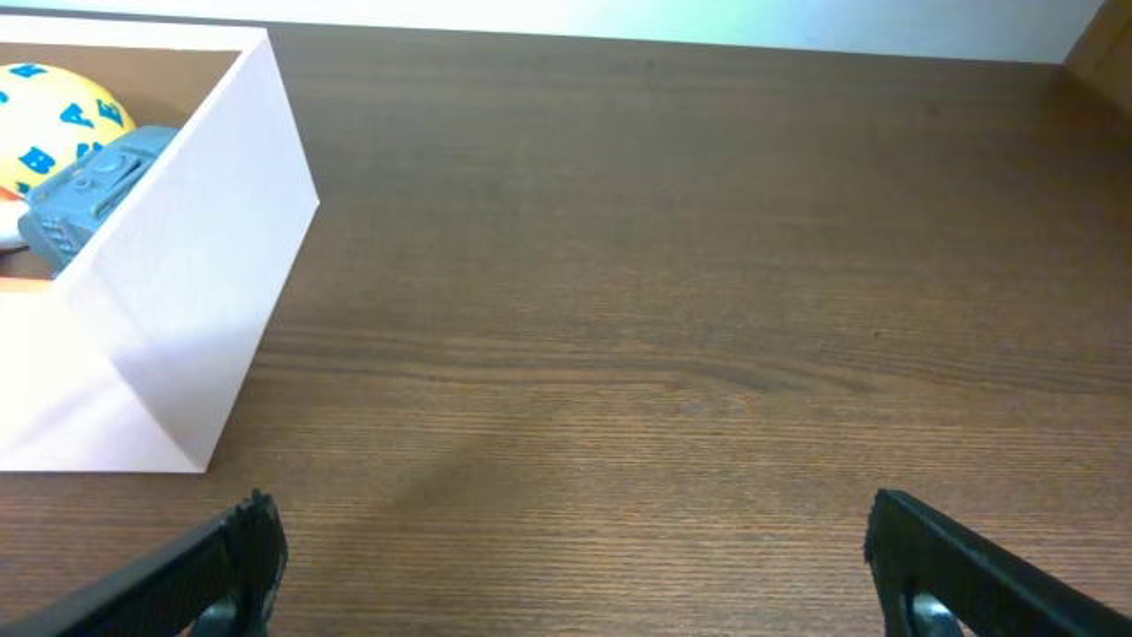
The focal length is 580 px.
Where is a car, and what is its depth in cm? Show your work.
Position in the image: (89, 186)
Endpoints: (32, 248), (132, 131)
Span in pixels = √((132 - 32)² + (248 - 131)²) = 154 px
Physical span ≈ 6.8 cm
Distance = focal length × physical span / span in pixels = 580 × 6.8 / 154 = 25.6 cm
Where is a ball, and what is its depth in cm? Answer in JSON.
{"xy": [43, 115], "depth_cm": 25.3}
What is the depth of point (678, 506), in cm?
23.7
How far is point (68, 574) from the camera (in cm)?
20.5
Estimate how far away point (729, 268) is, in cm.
34.2
